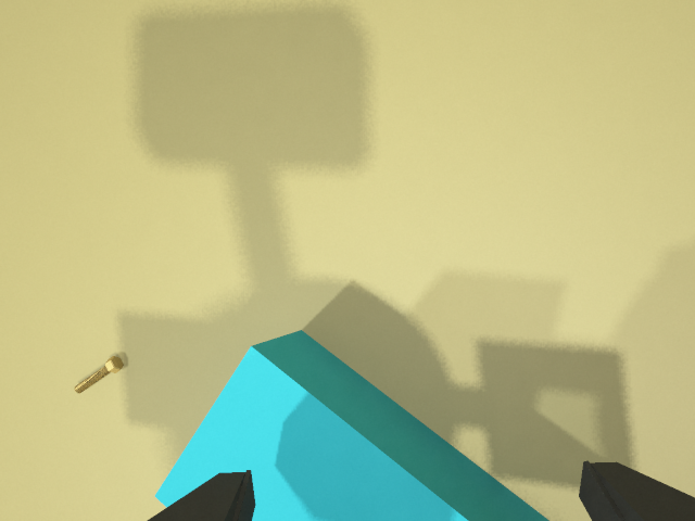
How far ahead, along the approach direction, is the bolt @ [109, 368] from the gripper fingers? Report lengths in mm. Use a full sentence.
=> The gripper's remaining advance to be level with the bolt @ [109, 368] is 58 mm.
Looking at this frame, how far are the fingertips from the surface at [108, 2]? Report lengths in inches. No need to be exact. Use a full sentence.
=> The gap from the gripper tips to the surface at [108, 2] is around 7 in.
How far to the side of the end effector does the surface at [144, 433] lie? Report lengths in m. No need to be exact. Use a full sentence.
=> The left-right offset of the surface at [144, 433] with respect to the end effector is 0.08 m left.
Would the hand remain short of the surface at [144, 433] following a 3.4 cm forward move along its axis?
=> Yes.
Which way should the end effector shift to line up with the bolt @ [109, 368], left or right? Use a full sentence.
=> Horizontally, the bolt @ [109, 368] is offset from the gripper to the left.
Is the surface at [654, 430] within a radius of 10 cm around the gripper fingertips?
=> Yes.
